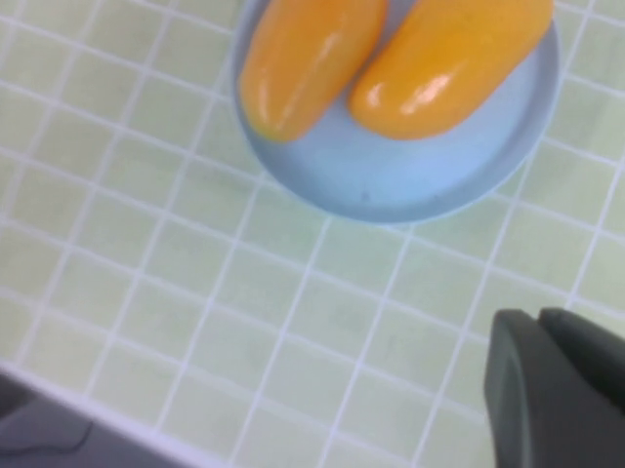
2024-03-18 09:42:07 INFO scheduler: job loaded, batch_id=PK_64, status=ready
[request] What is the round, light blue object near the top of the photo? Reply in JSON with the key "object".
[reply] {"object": "plate"}
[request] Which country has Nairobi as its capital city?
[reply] Kenya
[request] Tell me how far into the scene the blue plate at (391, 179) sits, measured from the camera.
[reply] 0.353 meters
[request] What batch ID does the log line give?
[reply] The batch ID is PK_64.
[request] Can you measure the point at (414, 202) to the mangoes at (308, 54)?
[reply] 0.106 meters
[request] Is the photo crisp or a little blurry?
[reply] The photo is a little soft and blurry, especially toward the lower left.
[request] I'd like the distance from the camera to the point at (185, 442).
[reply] 0.344 meters
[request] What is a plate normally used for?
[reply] Holding or serving food
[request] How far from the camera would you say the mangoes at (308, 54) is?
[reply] 0.313 meters
